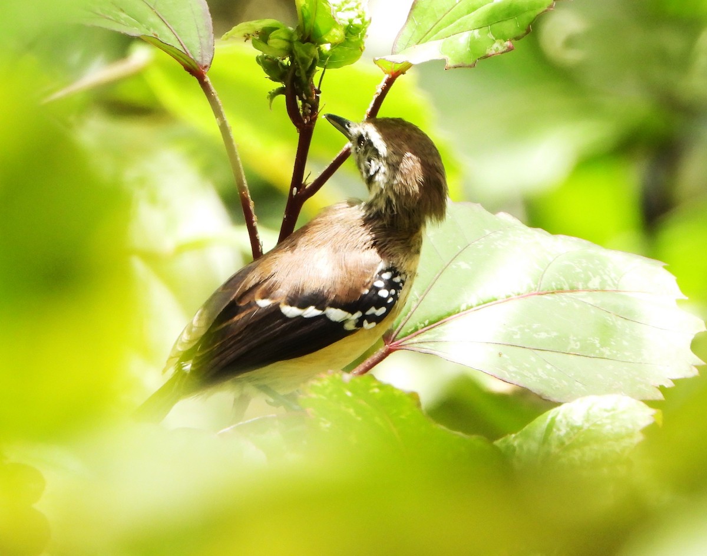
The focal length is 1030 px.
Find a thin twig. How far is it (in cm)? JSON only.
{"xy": [233, 163], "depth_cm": 24.2}
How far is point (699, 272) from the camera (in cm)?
31.1
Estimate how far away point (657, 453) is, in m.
0.14
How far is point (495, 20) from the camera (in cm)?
23.1
